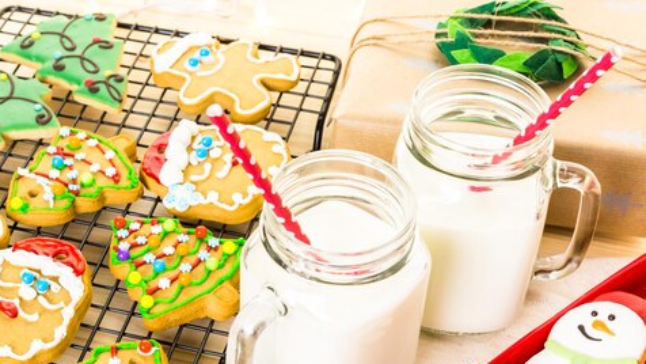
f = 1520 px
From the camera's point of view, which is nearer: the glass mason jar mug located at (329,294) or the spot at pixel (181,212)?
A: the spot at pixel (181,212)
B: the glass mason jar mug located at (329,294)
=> B
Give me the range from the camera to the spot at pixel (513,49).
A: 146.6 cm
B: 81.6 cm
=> B
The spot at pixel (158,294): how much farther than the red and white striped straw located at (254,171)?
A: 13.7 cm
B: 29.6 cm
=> A
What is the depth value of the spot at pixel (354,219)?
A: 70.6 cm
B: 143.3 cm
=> A
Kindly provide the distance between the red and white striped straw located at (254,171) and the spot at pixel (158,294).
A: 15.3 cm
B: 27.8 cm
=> A
